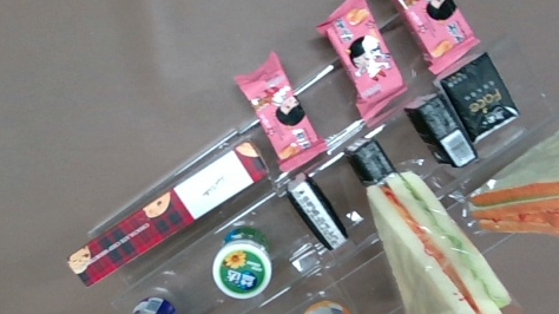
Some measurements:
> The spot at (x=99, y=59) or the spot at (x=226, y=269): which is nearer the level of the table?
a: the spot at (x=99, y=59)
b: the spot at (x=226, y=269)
a
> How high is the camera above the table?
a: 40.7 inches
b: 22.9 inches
b
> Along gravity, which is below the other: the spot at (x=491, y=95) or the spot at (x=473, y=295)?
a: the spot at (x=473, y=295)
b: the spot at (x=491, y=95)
b
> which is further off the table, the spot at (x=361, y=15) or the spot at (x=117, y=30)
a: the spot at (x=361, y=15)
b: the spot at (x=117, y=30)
a
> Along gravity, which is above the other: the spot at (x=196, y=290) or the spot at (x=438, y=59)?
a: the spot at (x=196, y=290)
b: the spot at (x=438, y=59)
b
